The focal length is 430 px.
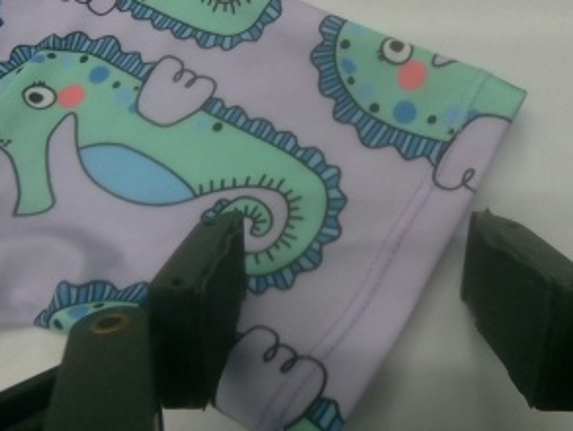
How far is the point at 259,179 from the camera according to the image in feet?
0.39

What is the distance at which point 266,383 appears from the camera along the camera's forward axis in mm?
90

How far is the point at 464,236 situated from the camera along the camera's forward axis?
0.11 meters

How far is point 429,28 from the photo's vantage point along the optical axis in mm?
126

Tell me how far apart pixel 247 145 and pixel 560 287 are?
8.7 cm

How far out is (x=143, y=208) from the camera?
0.12 meters

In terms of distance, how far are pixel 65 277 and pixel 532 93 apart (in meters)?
0.14

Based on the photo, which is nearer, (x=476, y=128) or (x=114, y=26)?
(x=476, y=128)

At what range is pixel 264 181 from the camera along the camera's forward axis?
11.9 cm

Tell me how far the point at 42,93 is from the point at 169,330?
10.7 centimetres

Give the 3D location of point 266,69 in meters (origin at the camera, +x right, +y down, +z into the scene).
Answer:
(-0.006, -0.044, 0.129)

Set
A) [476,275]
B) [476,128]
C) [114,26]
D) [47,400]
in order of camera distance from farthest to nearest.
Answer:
[114,26] > [476,128] > [476,275] > [47,400]

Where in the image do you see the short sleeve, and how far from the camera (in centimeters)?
(294,173), 11.8 centimeters

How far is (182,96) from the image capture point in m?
0.13

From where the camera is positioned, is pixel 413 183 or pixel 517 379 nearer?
pixel 517 379

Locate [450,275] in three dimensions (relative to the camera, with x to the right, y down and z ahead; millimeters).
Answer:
(41, 15, 105)

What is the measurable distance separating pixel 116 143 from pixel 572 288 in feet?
0.39

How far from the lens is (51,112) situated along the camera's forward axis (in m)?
0.14
